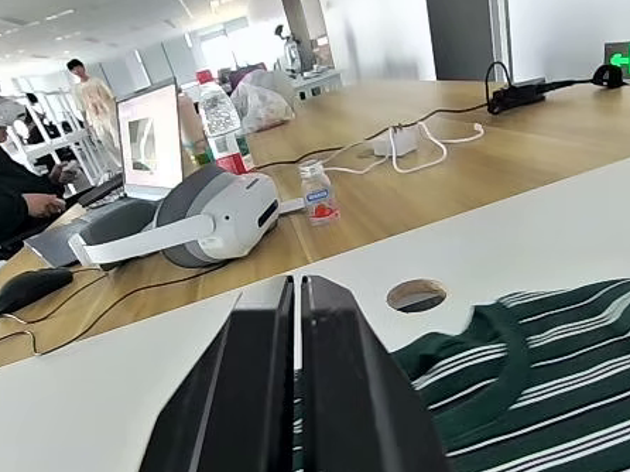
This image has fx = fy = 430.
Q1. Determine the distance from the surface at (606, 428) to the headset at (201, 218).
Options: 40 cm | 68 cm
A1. 40 cm

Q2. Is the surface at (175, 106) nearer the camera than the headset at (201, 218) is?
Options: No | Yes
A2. No

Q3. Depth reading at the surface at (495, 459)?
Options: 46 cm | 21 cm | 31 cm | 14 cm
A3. 21 cm

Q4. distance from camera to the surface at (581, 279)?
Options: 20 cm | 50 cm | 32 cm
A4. 32 cm

